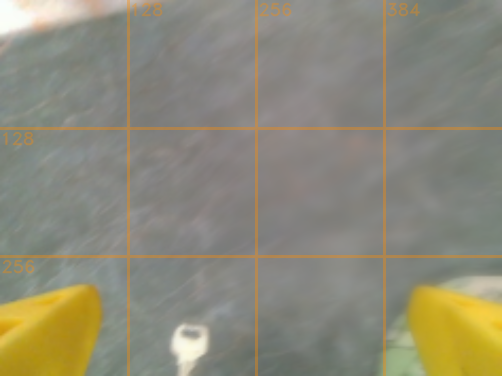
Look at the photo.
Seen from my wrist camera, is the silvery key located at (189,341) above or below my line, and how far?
Down 12.5cm.

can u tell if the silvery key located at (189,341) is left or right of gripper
Left.

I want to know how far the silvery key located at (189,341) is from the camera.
Around 21.9cm.

